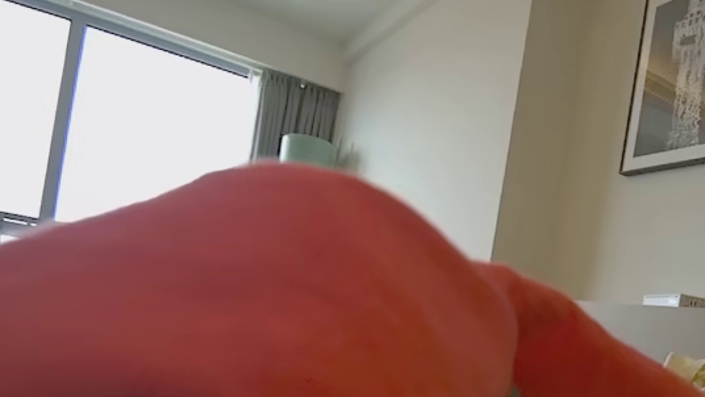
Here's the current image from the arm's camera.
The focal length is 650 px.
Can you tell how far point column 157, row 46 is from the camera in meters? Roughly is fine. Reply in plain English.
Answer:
It's 3.7 m away.
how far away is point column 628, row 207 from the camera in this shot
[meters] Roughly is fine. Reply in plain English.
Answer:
It's roughly 2.0 m from the lens.
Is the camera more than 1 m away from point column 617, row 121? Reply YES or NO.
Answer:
YES
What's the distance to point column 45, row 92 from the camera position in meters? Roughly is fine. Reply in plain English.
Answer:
It's roughly 3.5 m from the lens.
